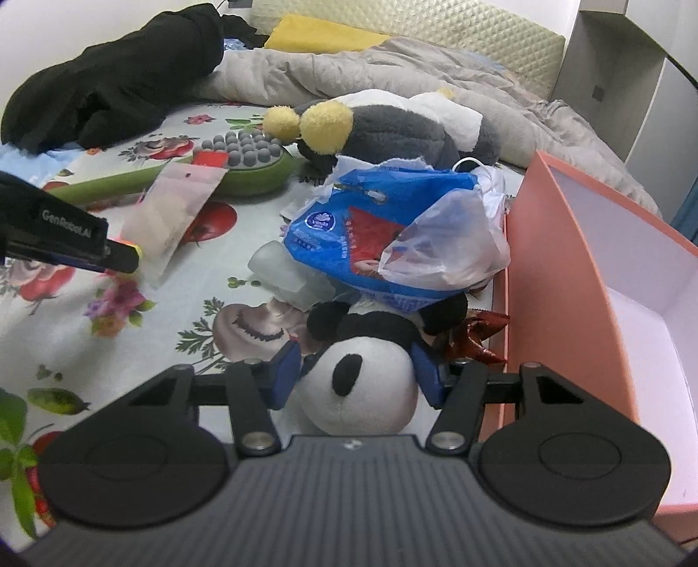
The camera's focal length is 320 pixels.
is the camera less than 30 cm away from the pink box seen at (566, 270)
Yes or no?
Yes.
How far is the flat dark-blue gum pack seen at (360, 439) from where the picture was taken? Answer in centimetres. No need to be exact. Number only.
No flat dark-blue gum pack in view.
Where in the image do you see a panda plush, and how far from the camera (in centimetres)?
(359, 383), 12 cm
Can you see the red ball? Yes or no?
No.
